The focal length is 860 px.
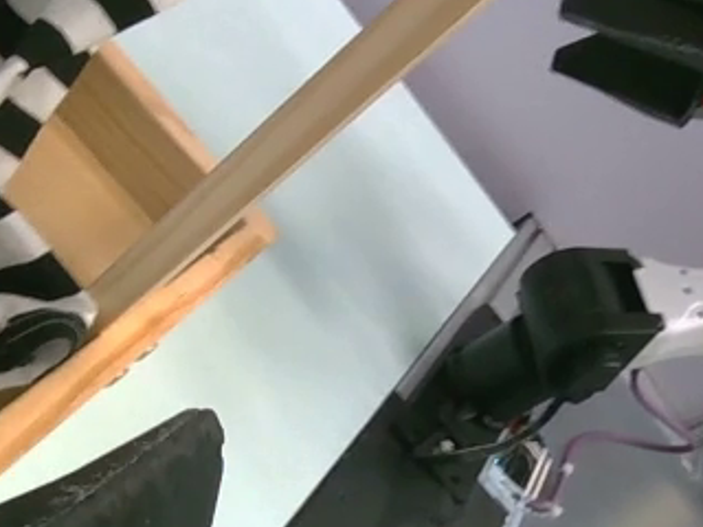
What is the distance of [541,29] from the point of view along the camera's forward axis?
2.675 feet

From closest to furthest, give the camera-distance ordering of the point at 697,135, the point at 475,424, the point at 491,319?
the point at 475,424 < the point at 491,319 < the point at 697,135

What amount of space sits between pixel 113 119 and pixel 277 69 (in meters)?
0.226

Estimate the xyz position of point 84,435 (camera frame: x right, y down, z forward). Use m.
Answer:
(-0.115, 0.076, 0.391)

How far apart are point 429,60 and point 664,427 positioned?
44.1cm

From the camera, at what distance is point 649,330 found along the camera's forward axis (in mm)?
503

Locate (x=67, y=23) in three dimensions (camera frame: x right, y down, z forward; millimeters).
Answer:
(-106, -91, 351)

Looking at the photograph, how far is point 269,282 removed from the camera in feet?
1.752

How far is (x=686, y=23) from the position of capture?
372 millimetres

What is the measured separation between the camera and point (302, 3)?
758mm

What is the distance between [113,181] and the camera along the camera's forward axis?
0.478 meters

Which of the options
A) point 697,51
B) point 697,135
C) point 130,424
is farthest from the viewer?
point 697,135

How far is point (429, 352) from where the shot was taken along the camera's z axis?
0.612 m

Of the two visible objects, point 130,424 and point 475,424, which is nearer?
point 130,424

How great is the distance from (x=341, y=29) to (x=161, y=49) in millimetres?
245

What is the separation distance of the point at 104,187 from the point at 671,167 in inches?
21.91

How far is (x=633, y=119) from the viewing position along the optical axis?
2.654ft

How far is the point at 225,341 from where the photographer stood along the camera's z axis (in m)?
0.482

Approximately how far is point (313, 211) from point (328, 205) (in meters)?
0.022

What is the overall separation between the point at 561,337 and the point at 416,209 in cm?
23.2

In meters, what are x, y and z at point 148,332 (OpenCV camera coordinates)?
(-0.084, 0.030, 0.377)

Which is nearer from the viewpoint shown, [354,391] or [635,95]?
[635,95]
